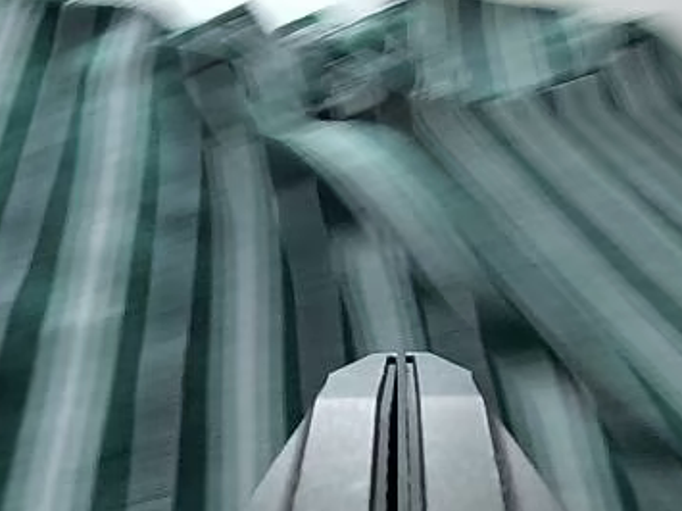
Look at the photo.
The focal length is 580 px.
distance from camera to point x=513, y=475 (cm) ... 6
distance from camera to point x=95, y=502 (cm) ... 14
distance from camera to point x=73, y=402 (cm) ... 16
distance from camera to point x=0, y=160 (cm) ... 22
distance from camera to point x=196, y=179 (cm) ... 23
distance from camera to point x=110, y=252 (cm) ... 20
